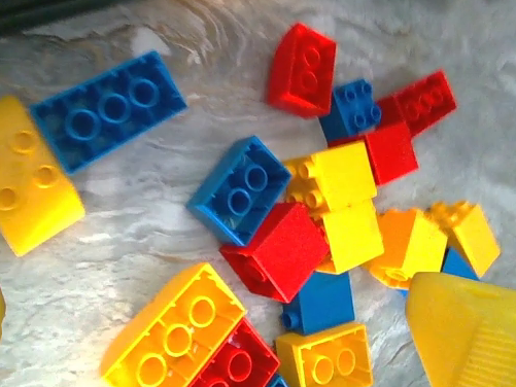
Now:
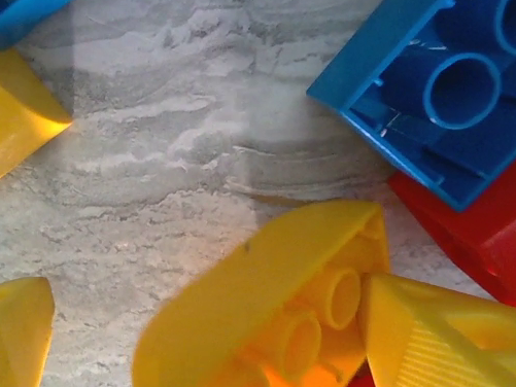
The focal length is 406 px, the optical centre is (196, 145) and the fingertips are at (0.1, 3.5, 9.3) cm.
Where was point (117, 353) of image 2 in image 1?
[85, 362]
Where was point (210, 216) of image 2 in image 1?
[142, 268]
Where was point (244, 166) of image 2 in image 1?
[158, 241]
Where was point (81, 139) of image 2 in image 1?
[84, 225]
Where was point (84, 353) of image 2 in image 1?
[64, 364]
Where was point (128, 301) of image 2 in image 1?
[95, 322]
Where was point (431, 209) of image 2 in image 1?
[234, 250]
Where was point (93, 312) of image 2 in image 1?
[74, 331]
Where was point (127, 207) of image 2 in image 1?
[101, 262]
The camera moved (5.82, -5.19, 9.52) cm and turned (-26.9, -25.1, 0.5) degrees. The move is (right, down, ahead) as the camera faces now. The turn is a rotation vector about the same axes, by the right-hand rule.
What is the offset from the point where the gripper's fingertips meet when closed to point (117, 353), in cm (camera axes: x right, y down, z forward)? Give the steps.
In image 1: (85, 362)
Lens distortion: small
Without the rotation = (85, 362) rotated by (26.9, 25.1, -0.5) degrees = (273, 150)
Parallax in y = 150 - 353 = -203 px
Pixels from centre = 150 - 145 = 5 px
Depth = (focal length * move down - pixels from centre * move ahead) / parallax = (406 * (-5.19) - 5 * 9.52) / (-203) = (-2107.14 - 47.6) / (-203) = -2154.74 / (-203) = 10.6 cm
Right of the camera = (x - centre x) * depth / focal length = (117 - 196) * 10.6 / 406 = -2.1 cm
Down from the camera = (y - centre y) * depth / focal length = (353 - 145) * 10.6 / 406 = 5.4 cm
From the fingertips = (right, down, depth) - fingertips = (-2.1, 5.4, 10.6) - (0.1, 3.5, 9.3) = (-2.2, 1.9, 1.3) cm
Between the fingers? no
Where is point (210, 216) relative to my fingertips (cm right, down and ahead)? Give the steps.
In image 1: (142, 268)
Lens distortion: small
Without the rotation = (142, 268) rotated by (26.9, 25.1, -0.5) degrees = (327, 71)
Parallax in y = 71 - 216 = -145 px
Pixels from centre = 71 - 145 = -74 px
Depth = (focal length * move down - pixels from centre * move ahead) / parallax = (406 * (-5.19) - (-74) * 9.52) / (-145) = (-2107.14 - (-704.48)) / (-145) = -1402.66 / (-145) = 9.7 cm
Right of the camera = (x - centre x) * depth / focal length = (210 - 196) * 9.7 / 406 = 0.3 cm
Down from the camera = (y - centre y) * depth / focal length = (216 - 145) * 9.7 / 406 = 1.7 cm
From the fingertips = (right, down, depth) - fingertips = (0.3, 1.7, 9.7) - (0.1, 3.5, 9.3) = (0.2, -1.8, 0.4) cm
Between the fingers? maybe
